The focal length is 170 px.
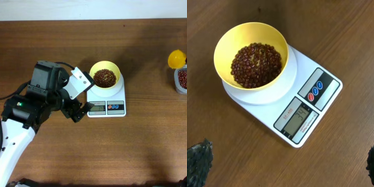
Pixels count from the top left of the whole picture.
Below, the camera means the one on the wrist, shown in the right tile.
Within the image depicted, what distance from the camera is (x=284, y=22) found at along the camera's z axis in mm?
389

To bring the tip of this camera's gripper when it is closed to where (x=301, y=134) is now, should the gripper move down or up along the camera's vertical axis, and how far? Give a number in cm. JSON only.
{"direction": "down", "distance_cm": 3.9}

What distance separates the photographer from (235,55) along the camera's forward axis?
12.50 inches

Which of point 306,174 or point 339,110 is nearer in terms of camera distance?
point 306,174

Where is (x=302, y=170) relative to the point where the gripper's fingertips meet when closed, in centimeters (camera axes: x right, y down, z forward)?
(3.2, 10.2, 20.0)

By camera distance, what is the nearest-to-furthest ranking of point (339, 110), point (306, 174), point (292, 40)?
point (306, 174) → point (339, 110) → point (292, 40)

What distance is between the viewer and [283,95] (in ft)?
1.00

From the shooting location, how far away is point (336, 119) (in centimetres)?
31.4

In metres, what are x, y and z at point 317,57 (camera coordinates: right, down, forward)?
(0.079, -0.076, 0.355)

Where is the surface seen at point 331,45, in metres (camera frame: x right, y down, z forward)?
(0.112, -0.104, 0.360)

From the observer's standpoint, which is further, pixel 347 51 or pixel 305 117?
pixel 347 51

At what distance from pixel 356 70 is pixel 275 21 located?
0.698 ft

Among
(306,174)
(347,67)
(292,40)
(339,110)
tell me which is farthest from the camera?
(292,40)

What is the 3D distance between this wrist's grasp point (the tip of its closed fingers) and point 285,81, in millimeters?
218

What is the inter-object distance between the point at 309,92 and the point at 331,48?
0.12 m

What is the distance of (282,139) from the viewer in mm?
313

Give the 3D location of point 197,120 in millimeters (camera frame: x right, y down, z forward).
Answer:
(-160, 53, 338)

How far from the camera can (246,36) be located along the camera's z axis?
308 mm

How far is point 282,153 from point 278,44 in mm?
195

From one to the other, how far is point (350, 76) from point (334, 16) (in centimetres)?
15.2

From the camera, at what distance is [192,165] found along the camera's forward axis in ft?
0.27

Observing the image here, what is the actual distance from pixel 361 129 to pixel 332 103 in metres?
0.07

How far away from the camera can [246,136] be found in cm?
32.0

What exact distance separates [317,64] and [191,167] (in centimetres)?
28.7

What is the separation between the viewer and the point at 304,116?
305 millimetres

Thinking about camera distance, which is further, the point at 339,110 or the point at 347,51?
the point at 347,51

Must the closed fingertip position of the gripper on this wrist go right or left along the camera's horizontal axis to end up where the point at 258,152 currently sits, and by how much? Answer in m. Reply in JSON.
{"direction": "left", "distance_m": 0.045}
